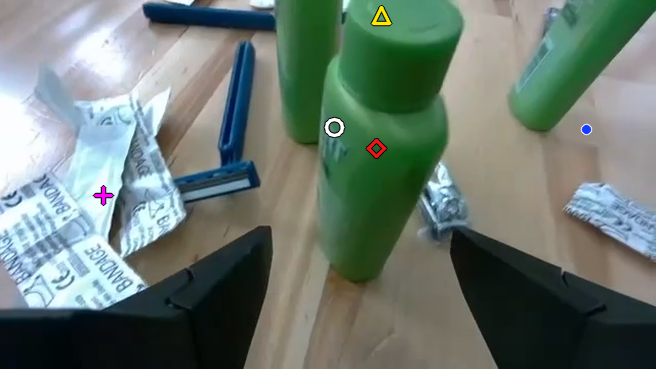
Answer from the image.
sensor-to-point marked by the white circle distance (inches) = 3
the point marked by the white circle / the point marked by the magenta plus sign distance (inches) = 4
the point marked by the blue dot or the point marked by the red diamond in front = point marked by the red diamond
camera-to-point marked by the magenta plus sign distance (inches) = 5
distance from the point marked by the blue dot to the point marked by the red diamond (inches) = 7
